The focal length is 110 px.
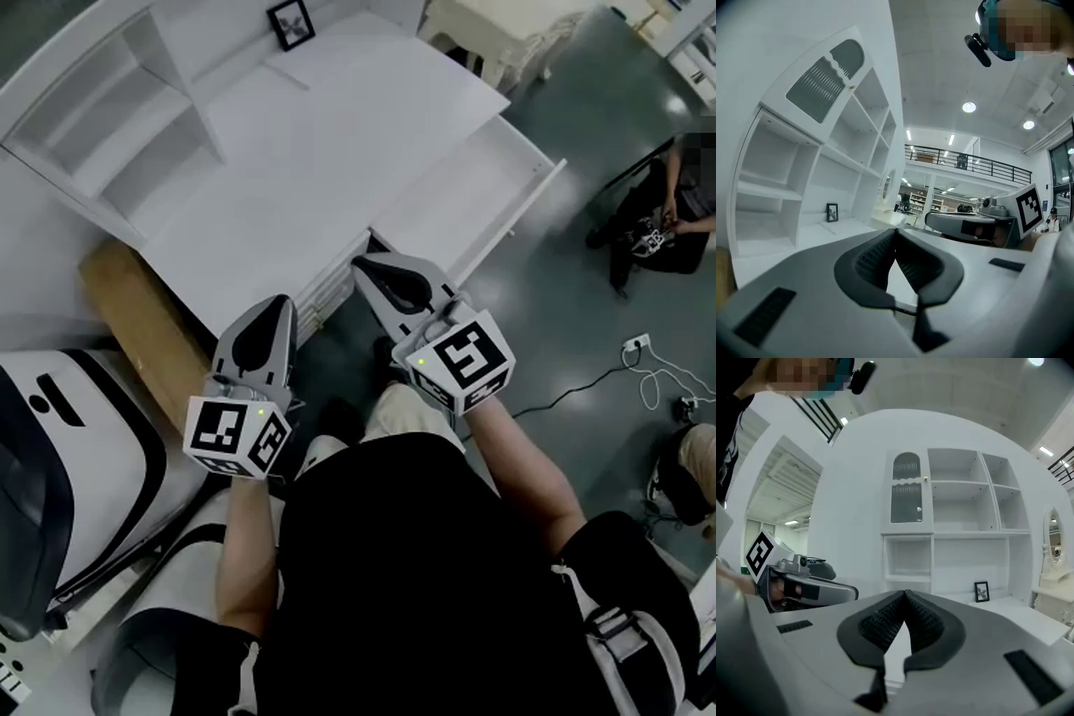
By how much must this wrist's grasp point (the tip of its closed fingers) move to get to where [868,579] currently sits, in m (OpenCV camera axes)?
(-0.238, 0.320, 0.796)

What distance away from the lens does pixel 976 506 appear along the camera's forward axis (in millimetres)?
697

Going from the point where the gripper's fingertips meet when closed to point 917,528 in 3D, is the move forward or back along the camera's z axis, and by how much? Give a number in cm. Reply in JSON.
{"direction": "forward", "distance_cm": 44.9}

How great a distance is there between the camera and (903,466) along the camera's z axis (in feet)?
2.120

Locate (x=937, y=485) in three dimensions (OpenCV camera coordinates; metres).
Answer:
(0.271, -0.337, 0.622)

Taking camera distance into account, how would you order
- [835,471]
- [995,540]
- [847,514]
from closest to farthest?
[995,540]
[847,514]
[835,471]

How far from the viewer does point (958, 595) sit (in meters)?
0.673

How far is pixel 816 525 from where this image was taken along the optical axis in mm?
1190

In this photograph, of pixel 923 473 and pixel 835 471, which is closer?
pixel 923 473

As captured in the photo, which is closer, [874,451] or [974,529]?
[974,529]

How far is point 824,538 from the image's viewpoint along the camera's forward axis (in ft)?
3.655

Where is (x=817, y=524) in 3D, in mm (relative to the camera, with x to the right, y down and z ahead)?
(-981, -161, 1190)

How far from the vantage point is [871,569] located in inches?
35.77

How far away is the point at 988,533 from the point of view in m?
0.481

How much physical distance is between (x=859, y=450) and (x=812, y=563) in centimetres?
145.7

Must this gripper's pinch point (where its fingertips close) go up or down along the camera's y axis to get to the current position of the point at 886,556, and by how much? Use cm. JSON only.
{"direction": "down", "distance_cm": 6.0}

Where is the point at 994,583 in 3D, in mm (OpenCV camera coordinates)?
(803, 384, 615)

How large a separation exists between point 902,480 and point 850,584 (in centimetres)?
99.3

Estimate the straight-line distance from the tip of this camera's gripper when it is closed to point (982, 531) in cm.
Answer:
62.5

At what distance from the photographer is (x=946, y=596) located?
2.271ft

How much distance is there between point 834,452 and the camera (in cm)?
136.7

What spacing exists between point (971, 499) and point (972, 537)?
32.7 centimetres

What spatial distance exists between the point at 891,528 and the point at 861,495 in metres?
0.675

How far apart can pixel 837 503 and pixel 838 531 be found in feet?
1.073

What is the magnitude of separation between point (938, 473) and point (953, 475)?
0.137 metres

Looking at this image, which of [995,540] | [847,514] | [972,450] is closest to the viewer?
[972,450]

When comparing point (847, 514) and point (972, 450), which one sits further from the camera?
point (847, 514)
